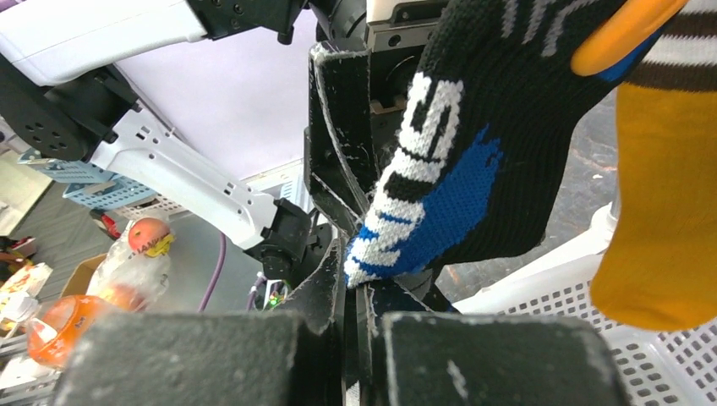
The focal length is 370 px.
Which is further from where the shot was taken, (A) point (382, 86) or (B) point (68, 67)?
(B) point (68, 67)

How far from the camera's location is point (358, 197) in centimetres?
17.1

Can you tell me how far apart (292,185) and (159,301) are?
1.075 ft

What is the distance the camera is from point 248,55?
2.039ft

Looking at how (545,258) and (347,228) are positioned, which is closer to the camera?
(347,228)

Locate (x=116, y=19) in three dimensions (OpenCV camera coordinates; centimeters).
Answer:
(-17.1, -13.1, 25.7)

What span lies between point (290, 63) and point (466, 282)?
0.462 metres

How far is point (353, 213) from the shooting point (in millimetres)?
188

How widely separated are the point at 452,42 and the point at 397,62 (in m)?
0.101

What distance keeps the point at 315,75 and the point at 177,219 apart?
31.61 inches

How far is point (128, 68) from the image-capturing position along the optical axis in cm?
62.5

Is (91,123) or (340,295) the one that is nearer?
(340,295)

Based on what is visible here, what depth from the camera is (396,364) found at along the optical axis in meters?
0.031

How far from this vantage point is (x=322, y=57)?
13.2 cm

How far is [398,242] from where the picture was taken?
0.096 meters

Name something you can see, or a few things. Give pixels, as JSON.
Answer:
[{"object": "mustard sock", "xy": [659, 237]}]

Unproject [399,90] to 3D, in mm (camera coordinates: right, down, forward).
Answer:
(21, -57, 182)

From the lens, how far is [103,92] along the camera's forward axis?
35.1 cm
